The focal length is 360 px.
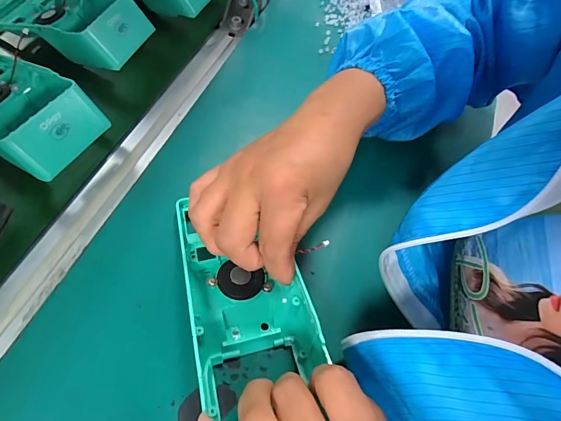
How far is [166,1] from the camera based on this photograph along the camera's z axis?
1.268 ft

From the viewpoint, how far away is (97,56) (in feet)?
1.102

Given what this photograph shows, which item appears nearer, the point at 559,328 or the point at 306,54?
the point at 559,328

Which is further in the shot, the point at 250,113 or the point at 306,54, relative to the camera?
the point at 306,54

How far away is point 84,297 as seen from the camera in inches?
10.64

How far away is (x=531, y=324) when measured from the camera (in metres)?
0.210

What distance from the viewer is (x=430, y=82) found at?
0.268 meters

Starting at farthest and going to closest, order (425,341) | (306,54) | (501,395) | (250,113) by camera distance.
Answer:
(306,54) → (250,113) → (425,341) → (501,395)

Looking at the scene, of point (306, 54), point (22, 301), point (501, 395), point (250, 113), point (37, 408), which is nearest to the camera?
point (501, 395)

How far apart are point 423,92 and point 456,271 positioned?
0.133 metres

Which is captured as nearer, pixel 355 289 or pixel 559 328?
pixel 559 328

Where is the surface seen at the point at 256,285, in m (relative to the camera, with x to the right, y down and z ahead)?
(-0.019, 0.053, 0.268)

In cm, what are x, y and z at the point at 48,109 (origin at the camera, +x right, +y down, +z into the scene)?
(-19.0, -8.3, 27.3)

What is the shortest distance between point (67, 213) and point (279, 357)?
0.682 feet

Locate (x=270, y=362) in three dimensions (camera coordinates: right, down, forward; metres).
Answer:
(-0.009, 0.108, 0.272)

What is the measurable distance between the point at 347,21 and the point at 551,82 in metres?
0.265

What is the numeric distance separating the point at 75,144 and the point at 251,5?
0.872ft

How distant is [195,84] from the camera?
37.1cm

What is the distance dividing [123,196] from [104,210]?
19 mm

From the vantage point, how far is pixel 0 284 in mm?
266

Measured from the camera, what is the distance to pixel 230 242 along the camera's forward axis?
21.7 centimetres

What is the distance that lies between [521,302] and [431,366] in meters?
0.066

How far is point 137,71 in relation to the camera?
371 mm
